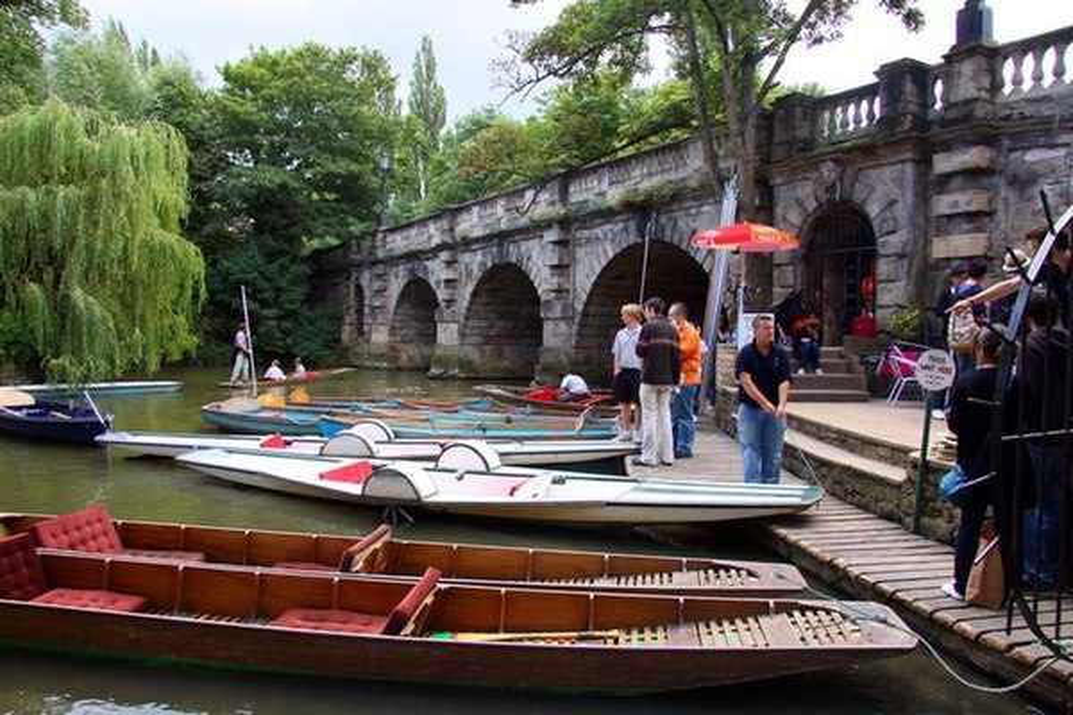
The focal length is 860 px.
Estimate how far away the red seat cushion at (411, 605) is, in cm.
427.0
